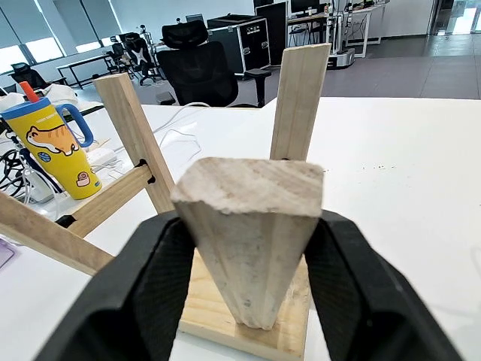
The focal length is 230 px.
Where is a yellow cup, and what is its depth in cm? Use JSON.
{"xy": [54, 147], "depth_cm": 45.3}
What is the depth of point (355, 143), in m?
0.495
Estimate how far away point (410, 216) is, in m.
0.322
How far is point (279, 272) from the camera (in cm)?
9.2
